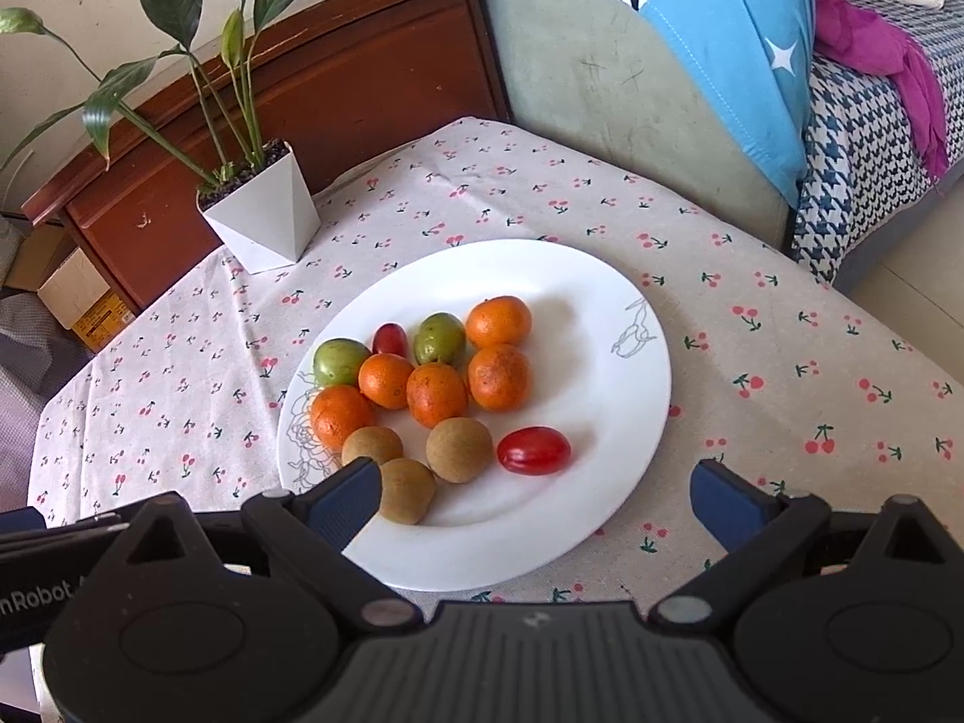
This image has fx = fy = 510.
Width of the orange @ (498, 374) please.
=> Approx. 1.1 inches.
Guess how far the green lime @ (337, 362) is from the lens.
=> Approx. 9.6 inches.
